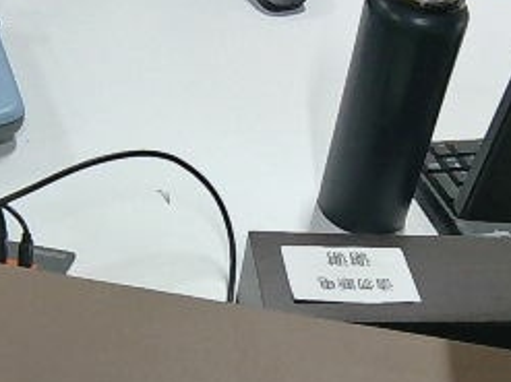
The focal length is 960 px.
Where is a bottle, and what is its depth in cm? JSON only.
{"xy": [414, 17], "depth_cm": 61.4}
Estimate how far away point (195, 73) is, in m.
0.857
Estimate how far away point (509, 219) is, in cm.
53.9
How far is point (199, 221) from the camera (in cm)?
70.5
